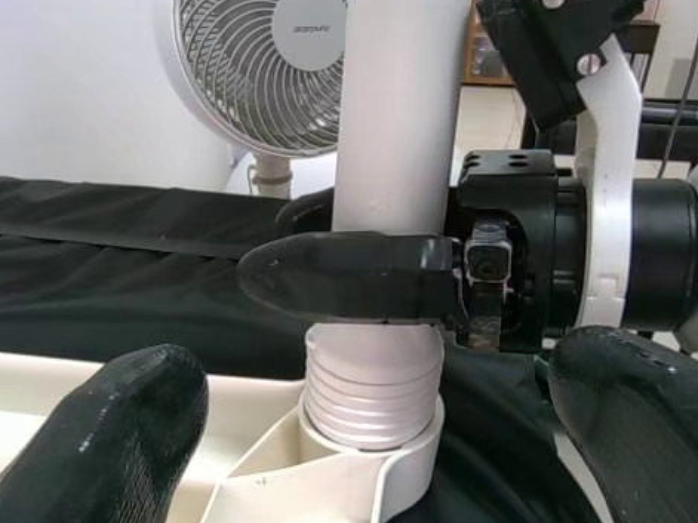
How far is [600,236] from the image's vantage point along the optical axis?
17.1 cm

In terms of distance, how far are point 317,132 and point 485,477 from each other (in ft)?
1.51

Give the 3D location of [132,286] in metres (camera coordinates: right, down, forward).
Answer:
(-0.134, 0.016, 0.368)

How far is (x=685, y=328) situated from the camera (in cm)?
18.2

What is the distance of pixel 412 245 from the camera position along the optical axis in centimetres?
16.8

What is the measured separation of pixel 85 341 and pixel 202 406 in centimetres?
25.2

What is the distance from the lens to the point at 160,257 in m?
0.40

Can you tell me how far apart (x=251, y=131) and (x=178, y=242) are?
9.10 inches

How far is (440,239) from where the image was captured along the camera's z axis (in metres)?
0.17

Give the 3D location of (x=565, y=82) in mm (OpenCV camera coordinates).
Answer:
(58, -48, 166)

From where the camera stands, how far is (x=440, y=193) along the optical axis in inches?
7.63

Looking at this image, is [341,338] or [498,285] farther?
[341,338]

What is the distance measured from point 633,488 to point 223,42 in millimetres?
594

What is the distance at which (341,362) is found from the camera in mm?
219

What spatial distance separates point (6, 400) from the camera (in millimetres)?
260

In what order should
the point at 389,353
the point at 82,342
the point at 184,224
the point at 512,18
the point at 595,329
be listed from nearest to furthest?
the point at 595,329
the point at 512,18
the point at 389,353
the point at 82,342
the point at 184,224

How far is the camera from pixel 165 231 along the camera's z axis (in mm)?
443

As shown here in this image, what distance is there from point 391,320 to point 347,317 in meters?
0.01

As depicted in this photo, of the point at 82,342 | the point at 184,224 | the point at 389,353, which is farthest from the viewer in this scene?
the point at 184,224

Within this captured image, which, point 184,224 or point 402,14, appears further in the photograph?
point 184,224

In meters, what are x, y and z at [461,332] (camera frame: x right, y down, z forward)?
(0.033, 0.021, 0.179)

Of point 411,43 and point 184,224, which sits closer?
point 411,43

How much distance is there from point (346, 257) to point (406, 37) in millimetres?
65
